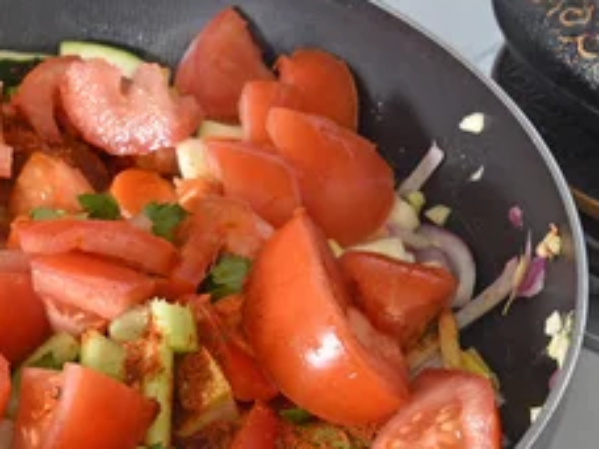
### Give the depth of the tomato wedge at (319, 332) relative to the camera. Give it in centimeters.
70.1 cm

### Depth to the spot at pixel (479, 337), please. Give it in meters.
0.749 m

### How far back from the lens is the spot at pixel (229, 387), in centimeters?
71.1 cm

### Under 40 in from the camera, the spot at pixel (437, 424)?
yes

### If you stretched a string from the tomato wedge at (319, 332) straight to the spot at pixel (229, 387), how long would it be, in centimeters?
2.8 cm

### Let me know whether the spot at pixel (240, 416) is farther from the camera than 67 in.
no

